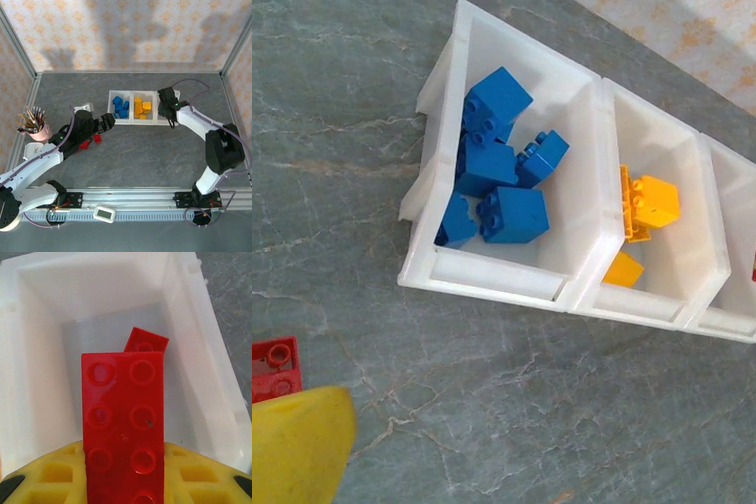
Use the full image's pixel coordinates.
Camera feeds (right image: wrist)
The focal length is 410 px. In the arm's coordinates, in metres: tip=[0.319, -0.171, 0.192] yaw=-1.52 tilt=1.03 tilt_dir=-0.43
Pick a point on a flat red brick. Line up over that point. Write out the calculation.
Flat red brick: pixel (259, 371)
Where the gripper would land: (360, 422)
Error right in the picture: about -0.053 m
Error up in the picture: about 0.022 m
Picture right, in the arm's axes = (cos(yaw), sin(yaw)) = (cos(-1.52), sin(-1.52)) = (0.051, -0.999)
Picture up, in the arm's axes = (-sin(yaw), cos(yaw)) = (0.999, 0.051)
Move = error right * picture right + error up * picture up = -0.053 * (0.051, -0.999) + 0.022 * (0.999, 0.051) = (0.019, 0.054) m
Target = tip + move = (0.319, -0.171) + (0.019, 0.054) = (0.338, -0.117) m
Distance to move = sqrt(0.019^2 + 0.054^2) = 0.057 m
Lined up before moving (within 0.02 m)? 0.057 >= 0.02, so no
